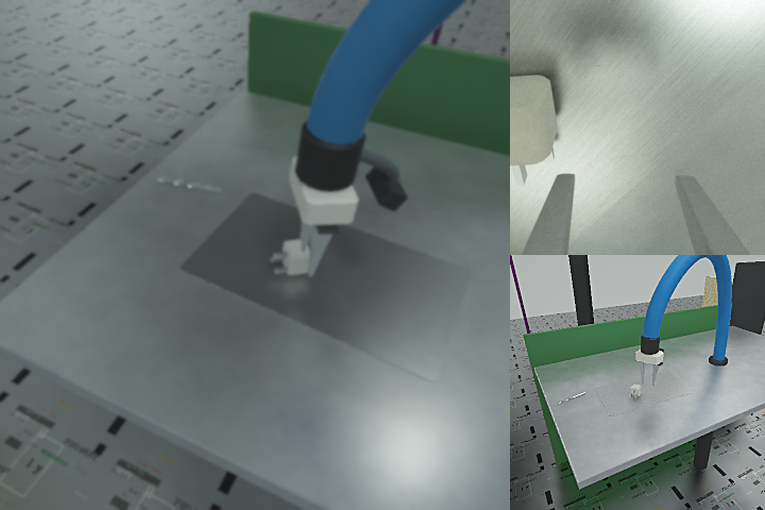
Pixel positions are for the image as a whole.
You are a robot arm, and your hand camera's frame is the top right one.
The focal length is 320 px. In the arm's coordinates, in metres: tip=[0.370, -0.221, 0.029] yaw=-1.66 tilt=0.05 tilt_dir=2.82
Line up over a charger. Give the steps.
Charger: at (510, 123)
Where the gripper would land: (618, 104)
Gap right in the picture ≈ -0.046 m
Gap up in the picture ≈ 0.010 m (measured parallel to the ground, though from here the point appears below the landing spot)
Picture right, in the arm's axes = (cos(yaw), sin(yaw)) = (cos(-1.66), sin(-1.66)) = (-0.089, -0.996)
Picture up, in the arm's axes = (-sin(yaw), cos(yaw)) = (0.996, -0.089)
Move = gap right × picture right + gap up × picture up = -0.046 × (-0.089, -0.996) + 0.010 × (0.996, -0.089) = (0.014, 0.045) m
Target = tip + move = (0.370, -0.221) + (0.014, 0.045) = (0.384, -0.176) m
Distance to move = √(0.014² + 0.045²) = 0.047 m
Already lined up (within 0.02 m)? 0.047 ≥ 0.02, so no
